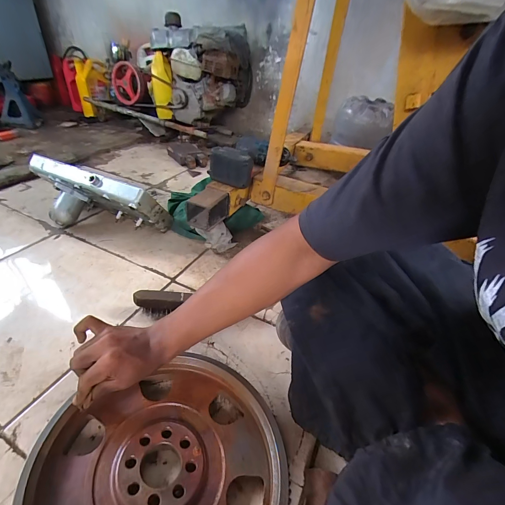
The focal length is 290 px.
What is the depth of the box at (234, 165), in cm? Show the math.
Edges: (209, 166), (253, 166)
Actual size: about 11.2 cm
Size in pixels = 253 - 209 = 44 px
Depth = focal length * actual size / size in pixels = 290 * 11.2 / 44 = 73.8 cm
